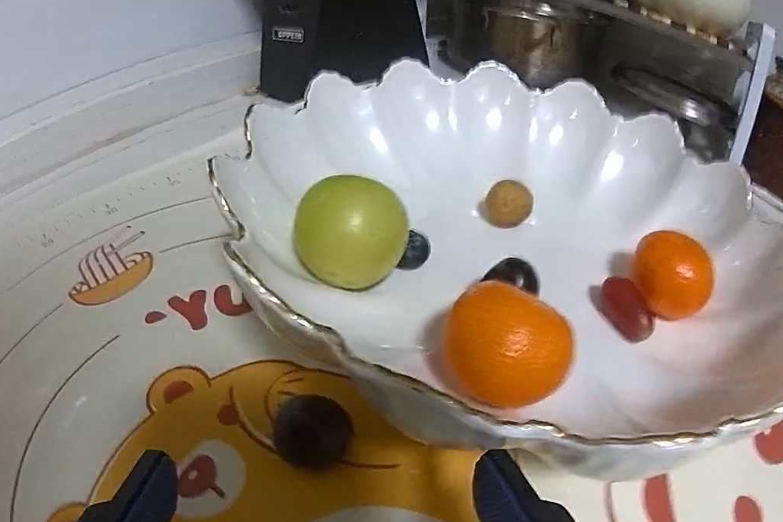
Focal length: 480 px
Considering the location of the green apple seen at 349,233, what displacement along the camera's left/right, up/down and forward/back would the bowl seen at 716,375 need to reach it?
left: 6.3 inches / up: 2.3 inches / forward: 1.3 inches

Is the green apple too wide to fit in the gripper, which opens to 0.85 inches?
yes

